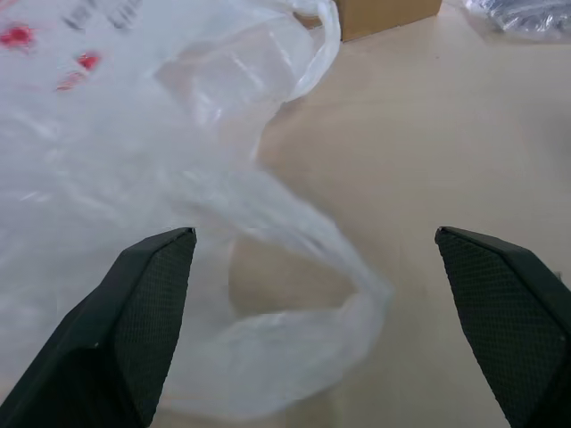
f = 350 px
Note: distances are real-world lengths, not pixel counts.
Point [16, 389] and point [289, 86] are 25 cm apart.
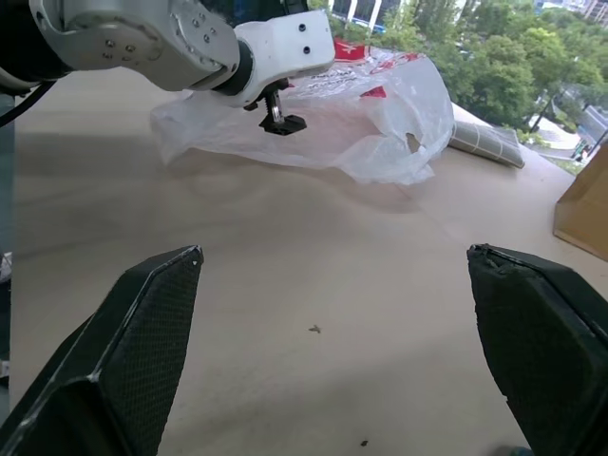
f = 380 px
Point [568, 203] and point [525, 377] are 47 cm apart.
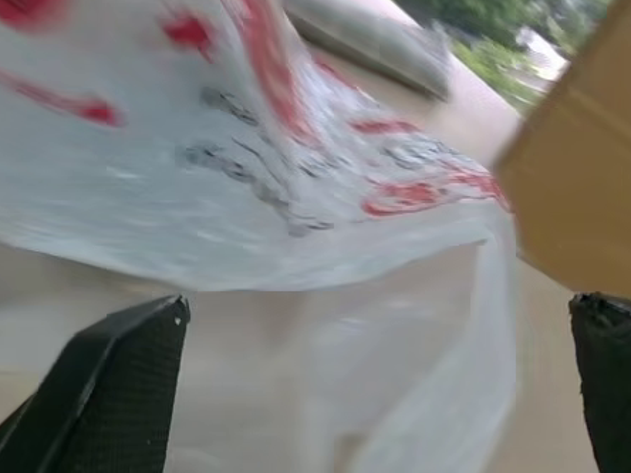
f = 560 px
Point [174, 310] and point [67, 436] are 4 cm apart.
